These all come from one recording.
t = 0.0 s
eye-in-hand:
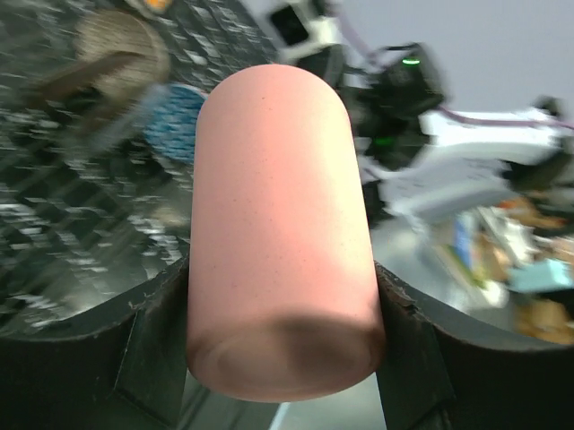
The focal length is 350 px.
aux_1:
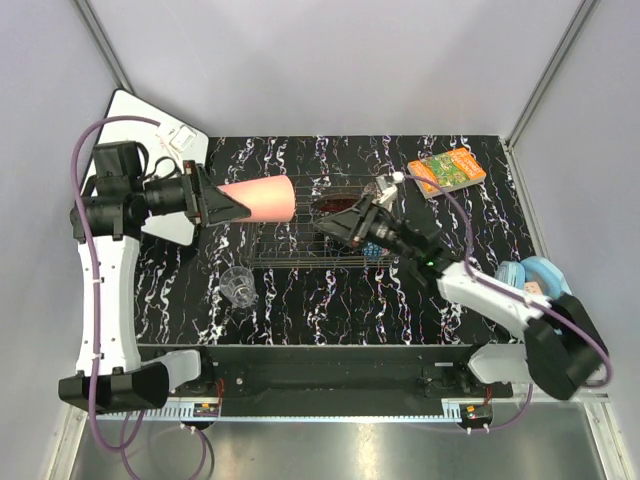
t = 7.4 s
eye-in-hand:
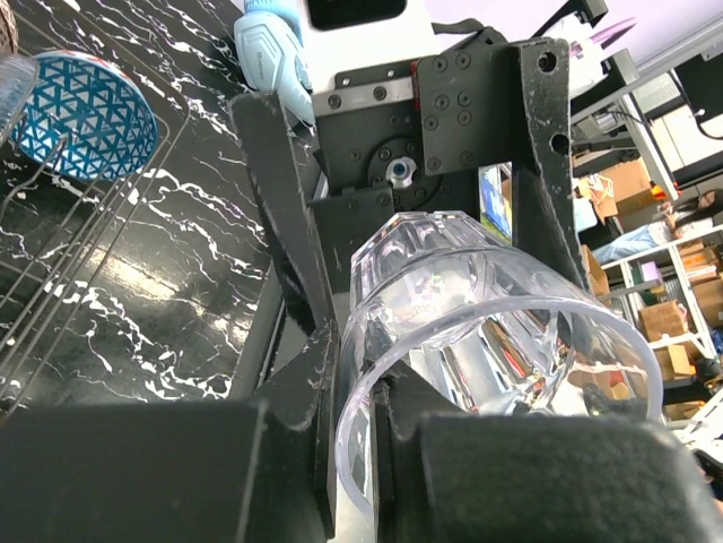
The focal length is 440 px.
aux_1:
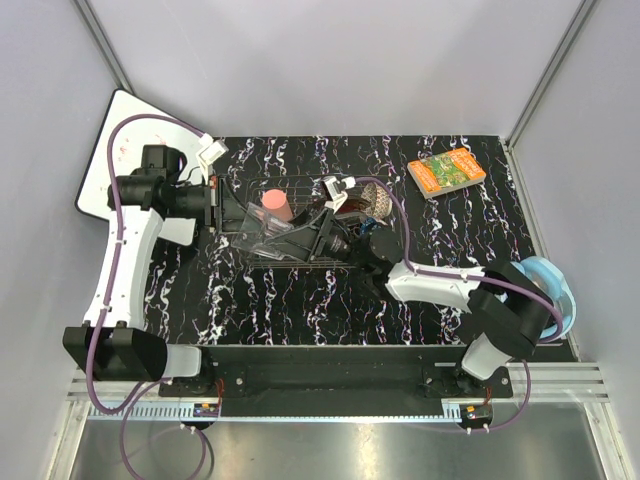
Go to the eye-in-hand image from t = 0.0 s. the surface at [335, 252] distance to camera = 10.6 cm.
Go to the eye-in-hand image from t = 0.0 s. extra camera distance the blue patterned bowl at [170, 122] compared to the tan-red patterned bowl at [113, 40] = 6.9 cm.
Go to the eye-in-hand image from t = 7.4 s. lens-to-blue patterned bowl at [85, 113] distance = 41.1 cm.
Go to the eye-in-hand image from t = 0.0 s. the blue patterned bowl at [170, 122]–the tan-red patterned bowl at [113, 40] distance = 12.5 cm.
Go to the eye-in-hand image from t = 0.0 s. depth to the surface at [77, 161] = 46.4 cm.
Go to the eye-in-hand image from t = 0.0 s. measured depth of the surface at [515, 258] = 150.9 cm.
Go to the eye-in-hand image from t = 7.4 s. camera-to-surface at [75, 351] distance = 38.5 cm.
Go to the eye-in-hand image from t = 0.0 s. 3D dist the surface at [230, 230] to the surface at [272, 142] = 3.9 cm.
